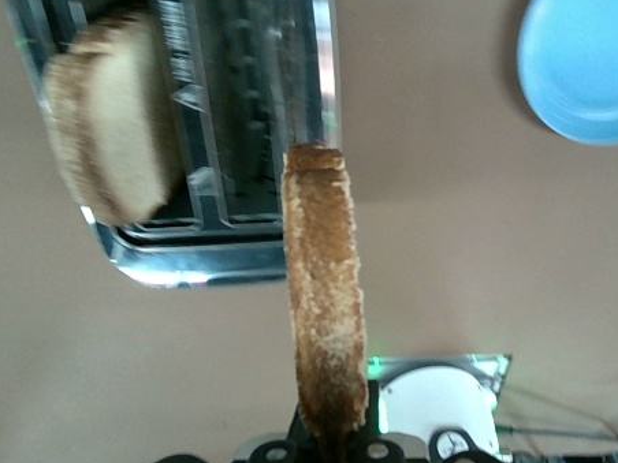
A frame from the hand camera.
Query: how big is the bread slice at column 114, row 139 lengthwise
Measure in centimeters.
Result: 10.2 centimeters
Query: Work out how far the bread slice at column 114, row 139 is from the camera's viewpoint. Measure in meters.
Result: 0.254 meters
